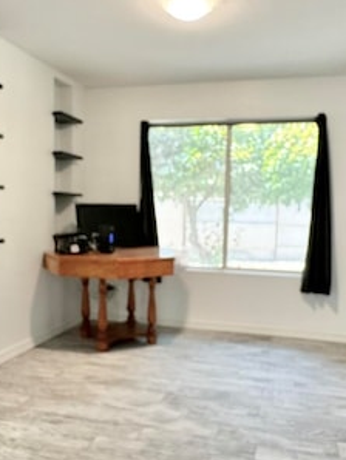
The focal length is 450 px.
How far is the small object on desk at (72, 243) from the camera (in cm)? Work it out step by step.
Edges: (54, 245), (90, 242)
Actual span ≈ 29.9 cm
Span in pixels = √((90 - 54)² + (245 - 242)²) = 36 px
Distance = focal length · actual span / span in pixels = 450 · 29.9 / 36 = 373.8 cm
